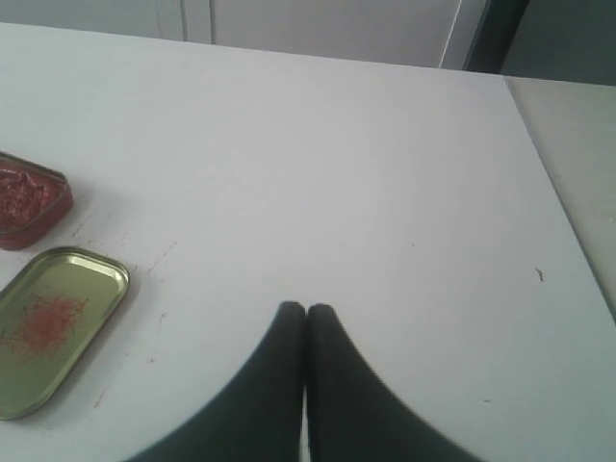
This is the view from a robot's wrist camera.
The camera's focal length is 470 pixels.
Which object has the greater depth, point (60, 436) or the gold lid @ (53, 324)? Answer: The gold lid @ (53, 324) is more distant.
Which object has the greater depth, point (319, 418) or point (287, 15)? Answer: Point (287, 15) is more distant.
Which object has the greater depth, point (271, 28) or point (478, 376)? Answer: Point (271, 28) is more distant.
